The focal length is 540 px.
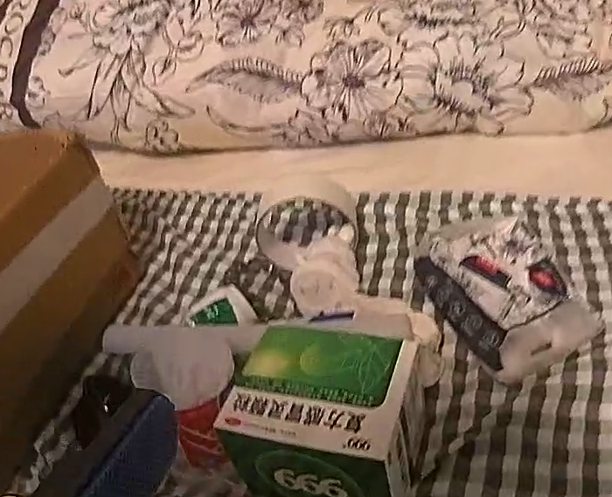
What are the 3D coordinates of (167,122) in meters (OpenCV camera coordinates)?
(-0.164, -0.143, 0.601)

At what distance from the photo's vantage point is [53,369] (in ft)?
1.296

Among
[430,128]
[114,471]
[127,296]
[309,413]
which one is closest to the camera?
[114,471]

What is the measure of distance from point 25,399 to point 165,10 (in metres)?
0.459

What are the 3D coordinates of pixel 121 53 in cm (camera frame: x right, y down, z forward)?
(-23.0, -22.9, 59.5)

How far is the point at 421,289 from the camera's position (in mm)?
398

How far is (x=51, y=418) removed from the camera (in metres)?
0.386

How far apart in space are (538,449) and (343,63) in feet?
1.353

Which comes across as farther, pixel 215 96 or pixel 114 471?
pixel 215 96

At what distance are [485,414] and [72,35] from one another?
0.637 meters

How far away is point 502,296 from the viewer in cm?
32.2

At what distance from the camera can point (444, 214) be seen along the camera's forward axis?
1.456ft

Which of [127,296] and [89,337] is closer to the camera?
[89,337]

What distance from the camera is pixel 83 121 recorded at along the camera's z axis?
637 millimetres

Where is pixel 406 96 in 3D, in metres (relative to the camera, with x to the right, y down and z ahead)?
(0.097, -0.152, 0.519)

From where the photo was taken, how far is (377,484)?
245mm

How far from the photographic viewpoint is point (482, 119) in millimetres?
521

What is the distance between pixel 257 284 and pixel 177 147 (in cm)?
25.2

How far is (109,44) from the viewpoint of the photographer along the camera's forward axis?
0.597m

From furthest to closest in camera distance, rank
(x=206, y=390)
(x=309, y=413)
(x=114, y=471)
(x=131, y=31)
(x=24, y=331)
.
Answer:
(x=131, y=31) > (x=24, y=331) > (x=206, y=390) > (x=309, y=413) > (x=114, y=471)

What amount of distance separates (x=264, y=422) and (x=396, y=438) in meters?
0.066

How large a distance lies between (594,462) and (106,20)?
2.213ft

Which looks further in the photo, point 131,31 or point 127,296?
point 131,31
